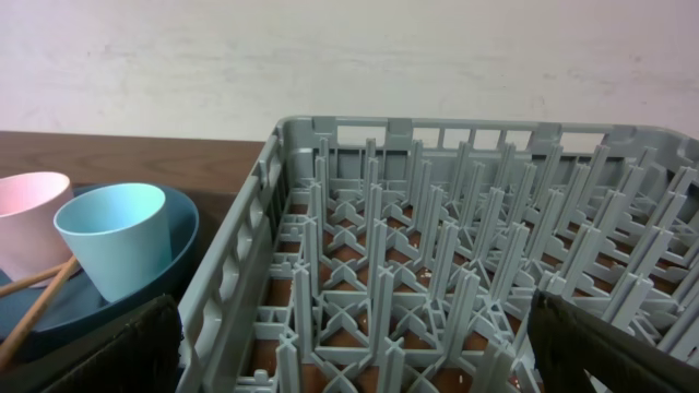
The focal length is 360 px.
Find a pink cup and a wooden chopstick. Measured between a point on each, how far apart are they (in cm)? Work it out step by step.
Pink cup: pixel (35, 192), depth ≈ 30.9 cm
Wooden chopstick: pixel (20, 332), depth ≈ 21.3 cm
Offset across the image ≈ 11.5 cm
Depth offset = 30.9 - 21.3 = 9.6 cm
Straight-line distance = √(offset across the image² + depth offset²) = √(11.5² + 9.6²) = 15.0 cm
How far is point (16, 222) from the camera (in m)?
0.26
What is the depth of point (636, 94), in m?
0.53
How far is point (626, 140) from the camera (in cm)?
42.1
